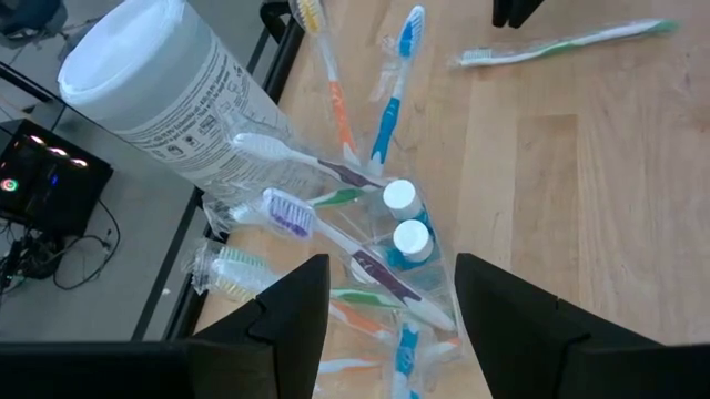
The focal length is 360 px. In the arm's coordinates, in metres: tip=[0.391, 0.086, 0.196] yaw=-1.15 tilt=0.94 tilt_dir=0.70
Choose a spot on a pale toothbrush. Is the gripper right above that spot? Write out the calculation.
Pale toothbrush: pixel (479, 57)
Going straight down, the gripper lands at: (468, 354)
Error right in the picture ≈ 0.061 m
Error up in the picture ≈ 0.291 m
Picture right, in the arm's axes = (cos(yaw), sin(yaw)) = (cos(-1.15), sin(-1.15)) = (0.408, -0.913)
Picture up, in the arm's axes = (-sin(yaw), cos(yaw)) = (0.913, 0.408)
Move = error right × picture right + error up × picture up = 0.061 × (0.408, -0.913) + 0.291 × (0.913, 0.408) = (0.291, 0.063) m
New position = tip + move = (0.391, 0.086) + (0.291, 0.063) = (0.682, 0.149) m
Distance to move = √(0.291² + 0.063²) = 0.298 m
Lined up (within 0.02 m)? 0.298 ≥ 0.02, so no
